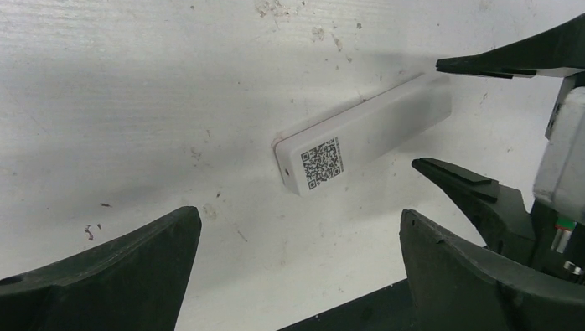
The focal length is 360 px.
| direct distance the surface at (499, 100)–the surface at (220, 127) (centimeters) | 29.0 |
| camera range gap the surface at (499, 100) over the surface at (46, 294) (centimeters) | 28.5 |
| closest between the surface at (49, 214) and the surface at (296, 116) | surface at (49, 214) |
| nearer of the surface at (465, 110) and the surface at (180, 147) | surface at (180, 147) |
| the surface at (220, 127) camera range (centimeters) | 20.9 |
| 3D dist the surface at (296, 116) to the surface at (180, 147) (centimeters) | 7.5 |
